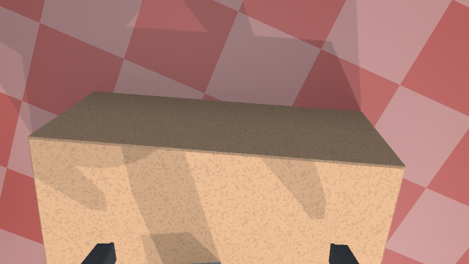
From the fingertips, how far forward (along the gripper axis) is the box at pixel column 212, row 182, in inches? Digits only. 0.7
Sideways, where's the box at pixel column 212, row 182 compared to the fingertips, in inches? left 0.2
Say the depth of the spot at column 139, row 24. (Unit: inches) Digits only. 8.2
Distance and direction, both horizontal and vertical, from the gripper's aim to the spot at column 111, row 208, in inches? left 1.9 and up 0.3
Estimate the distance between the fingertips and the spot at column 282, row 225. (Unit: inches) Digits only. 1.2
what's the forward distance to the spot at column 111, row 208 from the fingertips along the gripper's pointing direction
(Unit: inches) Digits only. 0.8
